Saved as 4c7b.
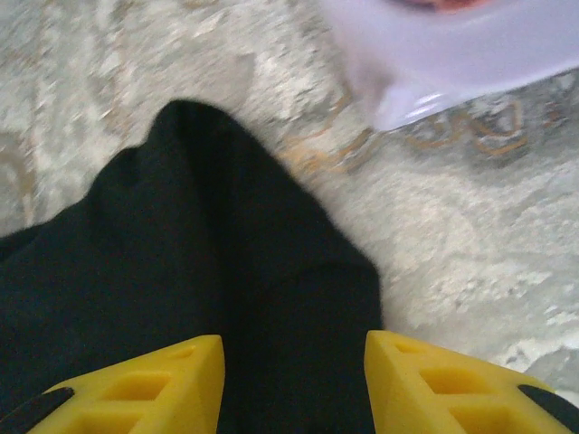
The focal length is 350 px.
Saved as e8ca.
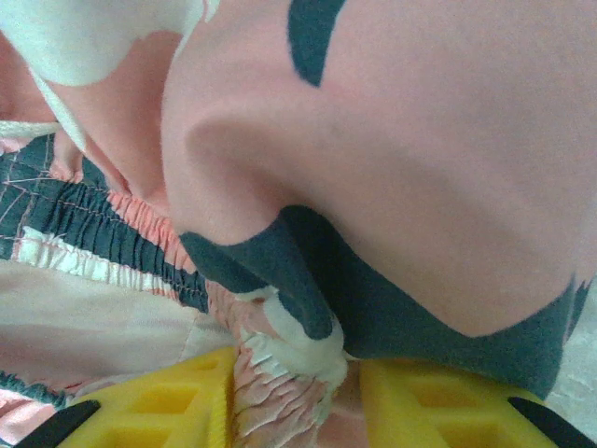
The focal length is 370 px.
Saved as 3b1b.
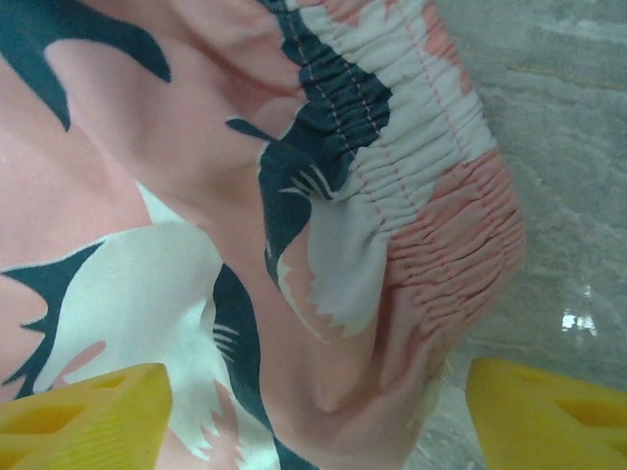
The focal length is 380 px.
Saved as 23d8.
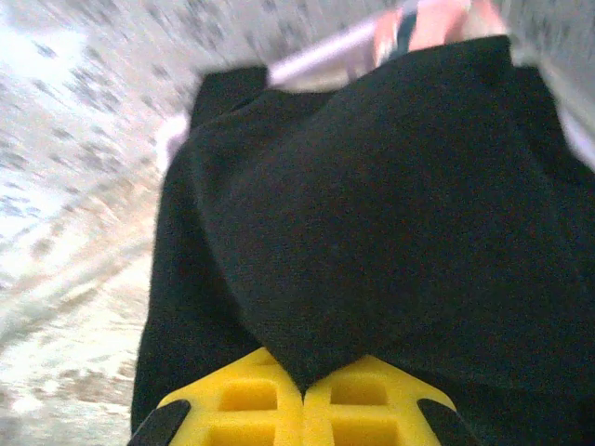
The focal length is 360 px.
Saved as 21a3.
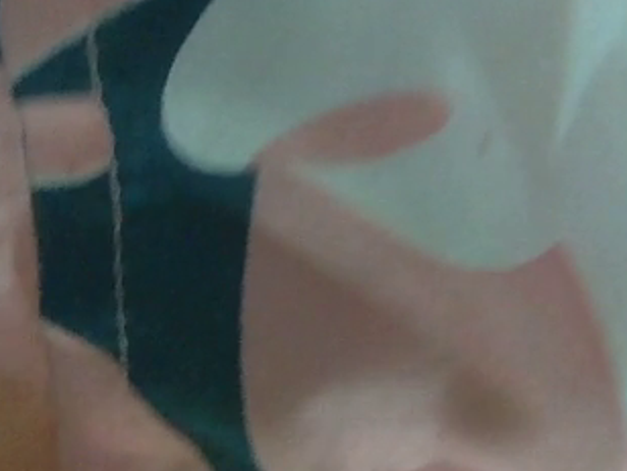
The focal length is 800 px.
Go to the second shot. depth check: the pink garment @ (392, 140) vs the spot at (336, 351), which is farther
spot at (336, 351)

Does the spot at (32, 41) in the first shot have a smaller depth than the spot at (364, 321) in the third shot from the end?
No.

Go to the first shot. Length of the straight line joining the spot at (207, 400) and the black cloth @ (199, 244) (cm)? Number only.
5.7

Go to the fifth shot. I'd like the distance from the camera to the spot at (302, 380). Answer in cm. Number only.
9.8

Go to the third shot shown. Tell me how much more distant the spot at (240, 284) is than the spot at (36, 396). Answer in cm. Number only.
2.8

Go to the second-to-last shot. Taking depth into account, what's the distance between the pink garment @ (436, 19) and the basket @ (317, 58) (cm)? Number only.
9.1

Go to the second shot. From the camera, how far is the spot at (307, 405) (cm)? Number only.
7.6

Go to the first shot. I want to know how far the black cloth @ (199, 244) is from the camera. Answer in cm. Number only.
12.4

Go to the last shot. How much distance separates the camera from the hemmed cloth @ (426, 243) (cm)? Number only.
9.7

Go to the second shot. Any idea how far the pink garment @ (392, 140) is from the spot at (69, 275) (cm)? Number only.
9.0

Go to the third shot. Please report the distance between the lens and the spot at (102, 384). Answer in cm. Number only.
7.8

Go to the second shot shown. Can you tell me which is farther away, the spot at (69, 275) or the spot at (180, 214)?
spot at (69, 275)

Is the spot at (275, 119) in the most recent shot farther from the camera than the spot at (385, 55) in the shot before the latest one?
No.

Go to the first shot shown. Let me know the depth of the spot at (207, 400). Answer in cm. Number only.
7.9

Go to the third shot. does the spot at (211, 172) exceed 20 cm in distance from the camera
No.

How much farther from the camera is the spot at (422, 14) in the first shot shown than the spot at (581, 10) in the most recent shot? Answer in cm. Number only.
2.6

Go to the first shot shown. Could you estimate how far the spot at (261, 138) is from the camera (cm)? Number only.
13.0

